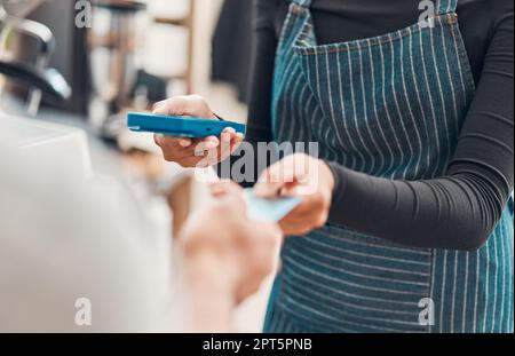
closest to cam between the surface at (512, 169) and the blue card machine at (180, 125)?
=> blue card machine at (180, 125)
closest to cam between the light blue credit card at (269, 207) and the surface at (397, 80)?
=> light blue credit card at (269, 207)
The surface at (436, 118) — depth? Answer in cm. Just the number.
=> 160
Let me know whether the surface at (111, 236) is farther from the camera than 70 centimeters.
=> Yes
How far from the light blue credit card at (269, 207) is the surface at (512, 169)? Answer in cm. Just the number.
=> 57
